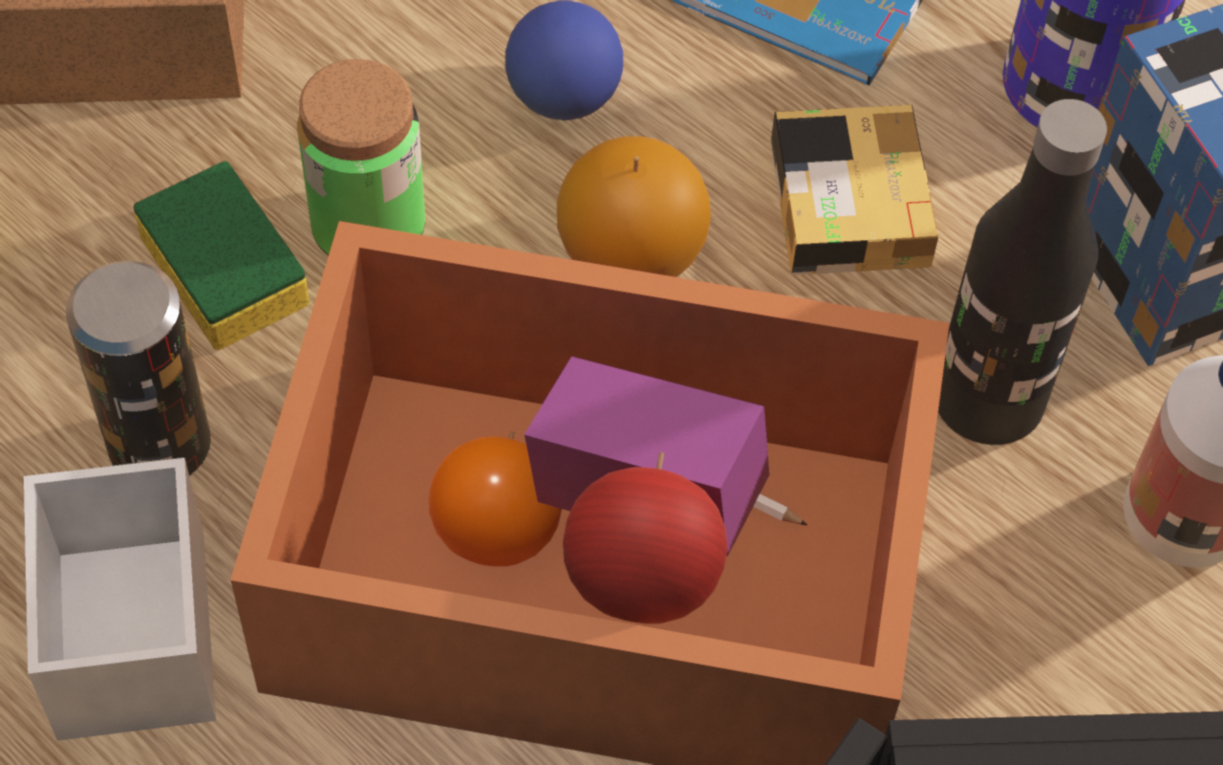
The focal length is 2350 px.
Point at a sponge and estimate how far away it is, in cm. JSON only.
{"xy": [222, 254], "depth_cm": 124.3}
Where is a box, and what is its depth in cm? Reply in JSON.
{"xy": [852, 189], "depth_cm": 128.0}
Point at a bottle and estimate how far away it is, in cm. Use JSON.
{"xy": [1024, 285], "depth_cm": 111.1}
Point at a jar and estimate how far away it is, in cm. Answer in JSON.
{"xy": [360, 150], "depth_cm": 118.9}
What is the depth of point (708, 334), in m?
1.149
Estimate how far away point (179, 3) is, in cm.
126.9
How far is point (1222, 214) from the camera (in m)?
1.146
